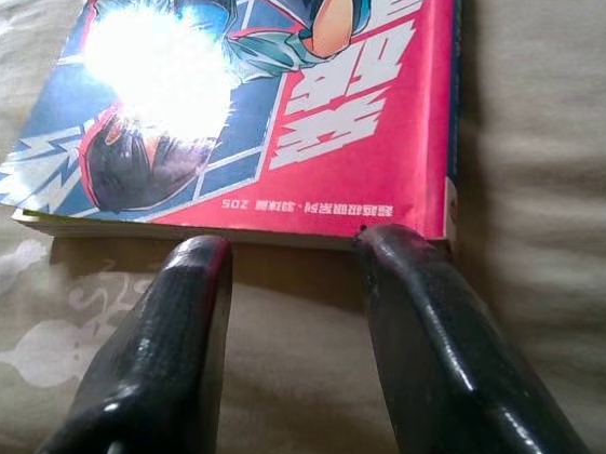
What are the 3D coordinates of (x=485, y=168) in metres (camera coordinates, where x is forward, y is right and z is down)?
(0.117, 0.049, -0.016)

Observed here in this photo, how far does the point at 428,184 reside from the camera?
10.9 cm

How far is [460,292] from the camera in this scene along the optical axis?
0.249 ft

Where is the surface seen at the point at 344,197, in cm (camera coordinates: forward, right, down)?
(11.6, 1.1, -0.8)

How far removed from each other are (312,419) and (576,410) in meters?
0.06

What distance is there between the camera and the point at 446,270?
3.33 inches

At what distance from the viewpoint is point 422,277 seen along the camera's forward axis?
7.9 cm

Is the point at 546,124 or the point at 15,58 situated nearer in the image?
the point at 546,124

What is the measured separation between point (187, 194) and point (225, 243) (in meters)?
0.04

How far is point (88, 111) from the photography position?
161mm

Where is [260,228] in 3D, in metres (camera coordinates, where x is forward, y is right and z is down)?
(0.120, -0.012, 0.000)

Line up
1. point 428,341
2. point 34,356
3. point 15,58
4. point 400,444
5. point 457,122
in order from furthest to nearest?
point 15,58
point 34,356
point 457,122
point 400,444
point 428,341

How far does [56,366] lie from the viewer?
134 mm

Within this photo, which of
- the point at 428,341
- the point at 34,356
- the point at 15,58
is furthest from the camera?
the point at 15,58

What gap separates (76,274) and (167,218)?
4.3cm

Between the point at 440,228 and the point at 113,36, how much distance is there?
158mm

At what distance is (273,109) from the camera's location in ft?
0.45

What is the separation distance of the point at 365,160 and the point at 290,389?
2.53 inches

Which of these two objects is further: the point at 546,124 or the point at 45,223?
the point at 45,223

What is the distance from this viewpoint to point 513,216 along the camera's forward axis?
0.11 m

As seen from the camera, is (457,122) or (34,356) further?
(34,356)

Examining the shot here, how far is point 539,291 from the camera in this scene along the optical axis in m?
0.10

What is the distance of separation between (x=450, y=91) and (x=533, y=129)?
0.93 inches
